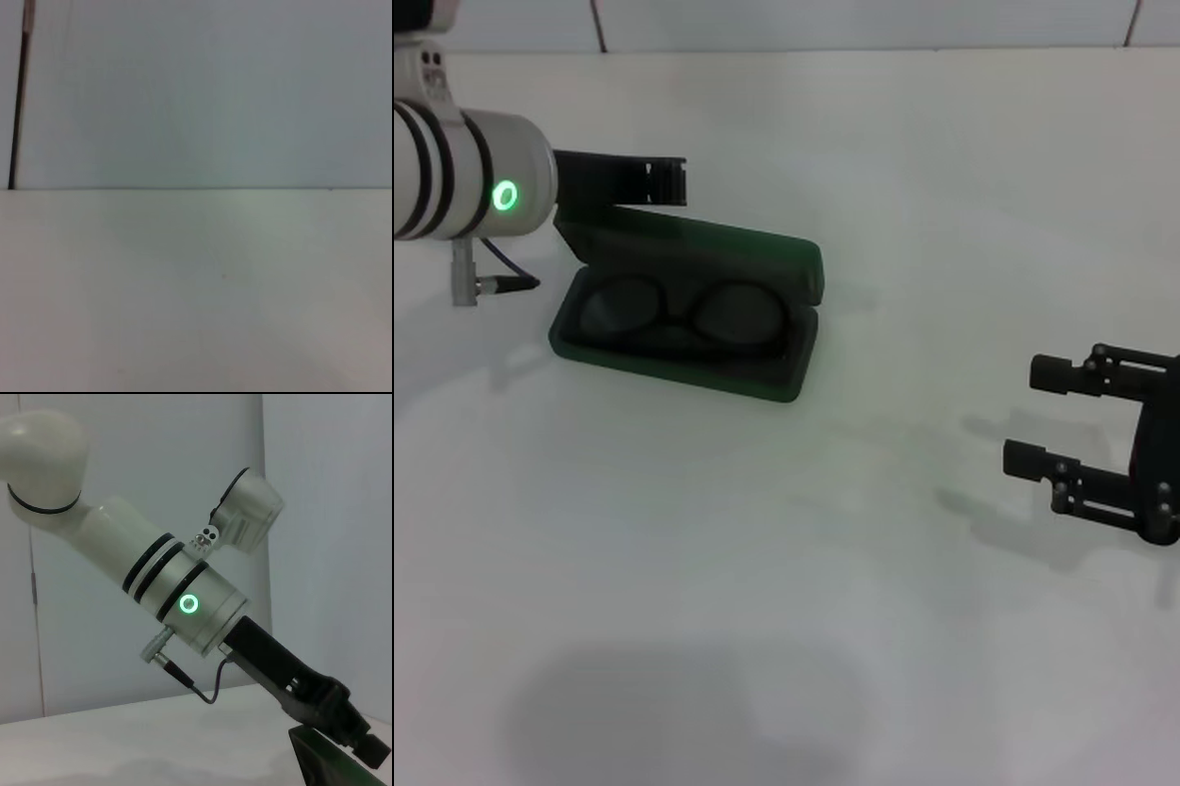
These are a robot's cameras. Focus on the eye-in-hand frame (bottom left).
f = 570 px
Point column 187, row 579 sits 0.417 meters from the camera.
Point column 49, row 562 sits 0.788 meters from the camera.
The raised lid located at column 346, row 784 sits 0.360 meters from the camera.
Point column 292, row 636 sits 0.874 meters from the camera.
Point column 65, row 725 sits 0.762 meters from the camera.
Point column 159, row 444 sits 0.831 meters from the camera.
